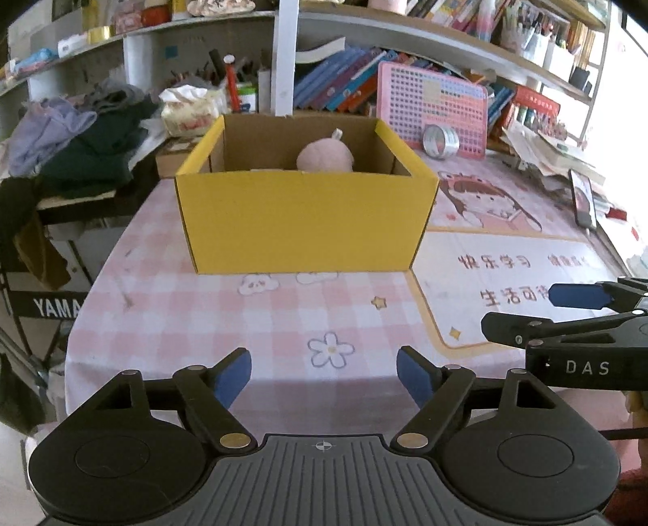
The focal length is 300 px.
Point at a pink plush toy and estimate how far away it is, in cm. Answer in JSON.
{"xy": [324, 158], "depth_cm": 38.2}
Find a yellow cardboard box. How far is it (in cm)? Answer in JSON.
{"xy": [300, 219], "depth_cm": 27.4}
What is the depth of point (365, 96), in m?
0.67
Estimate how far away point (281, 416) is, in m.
0.25
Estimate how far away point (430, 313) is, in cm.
30.1
